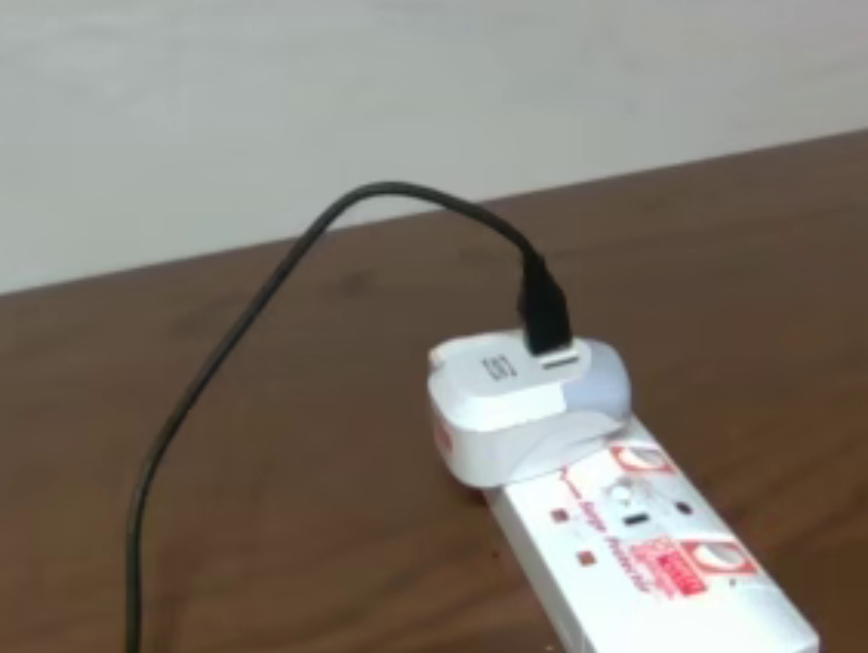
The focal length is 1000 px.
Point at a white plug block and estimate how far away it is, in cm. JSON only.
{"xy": [687, 639], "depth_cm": 28.1}
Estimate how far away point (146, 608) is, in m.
0.356
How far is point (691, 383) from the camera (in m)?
0.437
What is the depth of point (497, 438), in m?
0.342
